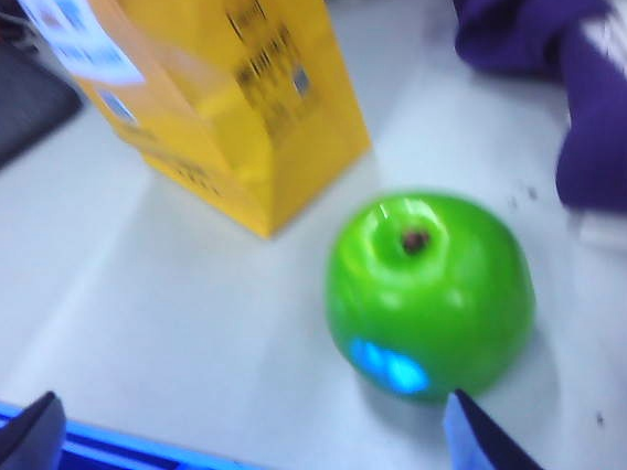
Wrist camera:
Prompt: Where is the apple at (431,296) left-right relative to the gripper fingers, and how far?
Response: right 2.0 inches

Prompt: Approach-axis distance from fingertips to the apple at (431,296), please.
Response: roughly 2.5 inches

